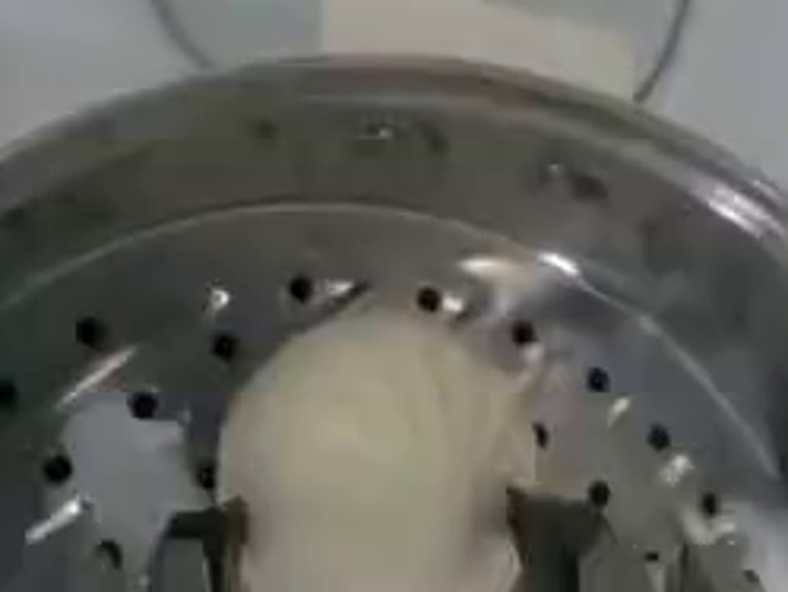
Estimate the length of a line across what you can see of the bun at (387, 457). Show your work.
Actual size ≈ 6.6 cm
Opposite edges: (219, 462), (535, 454)
Apparent size = √((535 - 219)² + (462 - 454)²) = 316 px
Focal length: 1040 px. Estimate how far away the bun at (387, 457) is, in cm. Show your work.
Distance = focal length · actual size / apparent size = 1040 · 6.6 / 316 = 21.7 cm
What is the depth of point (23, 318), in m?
0.242
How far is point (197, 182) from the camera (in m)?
0.237
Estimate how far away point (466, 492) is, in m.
0.205
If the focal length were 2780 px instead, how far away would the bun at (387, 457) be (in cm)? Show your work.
Distance = focal length · actual size / apparent size = 2780 · 6.6 / 316 = 58.1 cm
